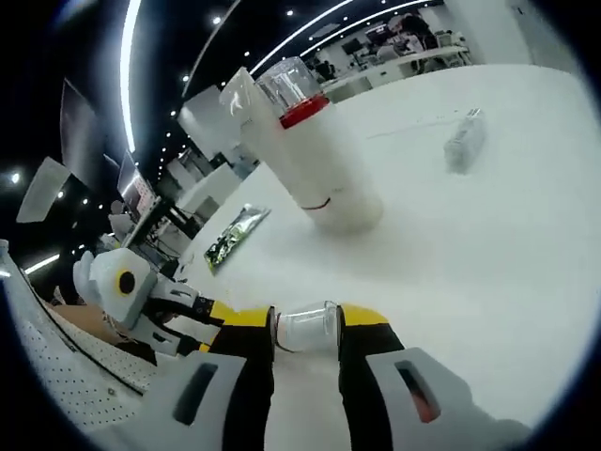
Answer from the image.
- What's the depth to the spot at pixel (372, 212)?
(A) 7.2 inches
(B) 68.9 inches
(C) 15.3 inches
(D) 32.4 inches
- (A) 7.2 inches
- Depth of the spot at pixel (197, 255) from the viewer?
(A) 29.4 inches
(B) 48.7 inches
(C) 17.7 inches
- (C) 17.7 inches
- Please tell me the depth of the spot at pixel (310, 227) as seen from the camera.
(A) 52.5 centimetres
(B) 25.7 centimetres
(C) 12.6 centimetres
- (B) 25.7 centimetres
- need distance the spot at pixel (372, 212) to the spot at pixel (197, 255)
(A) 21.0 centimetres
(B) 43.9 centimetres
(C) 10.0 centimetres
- (B) 43.9 centimetres
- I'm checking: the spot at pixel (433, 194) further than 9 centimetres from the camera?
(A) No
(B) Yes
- (B) Yes
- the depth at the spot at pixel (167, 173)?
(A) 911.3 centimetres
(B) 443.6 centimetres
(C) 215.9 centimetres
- (B) 443.6 centimetres
